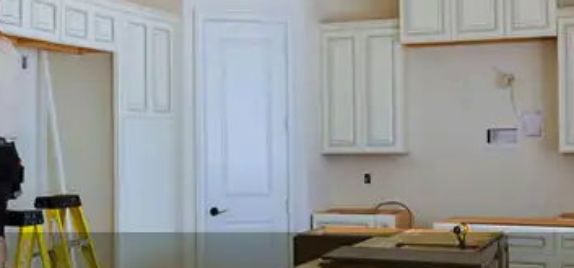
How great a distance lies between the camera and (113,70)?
5.92 m

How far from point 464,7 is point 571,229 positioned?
68.8 inches

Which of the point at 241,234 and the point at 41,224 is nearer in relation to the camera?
the point at 41,224

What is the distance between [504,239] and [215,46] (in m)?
2.50

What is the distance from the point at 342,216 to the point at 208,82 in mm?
1390

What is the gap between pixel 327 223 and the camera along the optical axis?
6.92 m

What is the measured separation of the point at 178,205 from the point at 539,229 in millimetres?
2408

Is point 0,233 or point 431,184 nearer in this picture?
point 0,233

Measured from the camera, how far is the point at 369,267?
410 cm

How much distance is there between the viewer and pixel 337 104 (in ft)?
23.3

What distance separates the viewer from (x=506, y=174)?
23.1 ft

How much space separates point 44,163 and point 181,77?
3.97ft

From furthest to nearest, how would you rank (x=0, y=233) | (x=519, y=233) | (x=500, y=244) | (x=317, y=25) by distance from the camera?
(x=317, y=25) → (x=519, y=233) → (x=500, y=244) → (x=0, y=233)

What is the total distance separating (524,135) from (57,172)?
344 cm

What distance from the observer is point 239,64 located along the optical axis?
6.74 m

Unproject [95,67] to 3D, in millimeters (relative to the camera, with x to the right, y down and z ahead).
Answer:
(-1261, -440, 5994)

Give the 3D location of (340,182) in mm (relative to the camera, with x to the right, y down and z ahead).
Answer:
(423, 390, 7409)

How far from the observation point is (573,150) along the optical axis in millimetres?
6623

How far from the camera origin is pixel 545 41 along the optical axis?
6.88 meters

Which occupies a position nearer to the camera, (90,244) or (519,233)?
(90,244)

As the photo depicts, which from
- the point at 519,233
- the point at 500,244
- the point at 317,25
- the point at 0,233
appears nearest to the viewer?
the point at 0,233

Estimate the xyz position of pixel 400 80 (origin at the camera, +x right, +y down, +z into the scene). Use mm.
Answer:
(840, -397, 7000)

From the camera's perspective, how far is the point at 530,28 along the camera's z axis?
657cm
